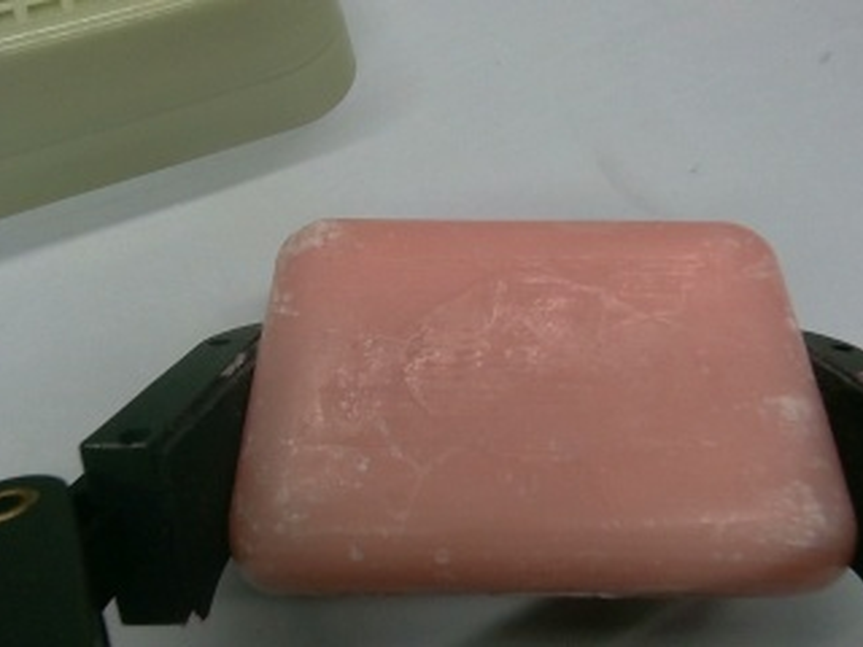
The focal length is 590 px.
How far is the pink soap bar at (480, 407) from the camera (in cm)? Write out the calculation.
Actual size ≈ 6.9 cm
Opposite edges: (252, 405), (822, 410)
Size in pixels = √((822 - 252)² + (410 - 405)²) = 570 px
Distance from the camera = focal length · actual size / size in pixels = 590 · 6.9 / 570 = 7.1 cm
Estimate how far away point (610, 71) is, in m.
0.145
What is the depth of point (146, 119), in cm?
12.0
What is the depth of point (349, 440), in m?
0.067
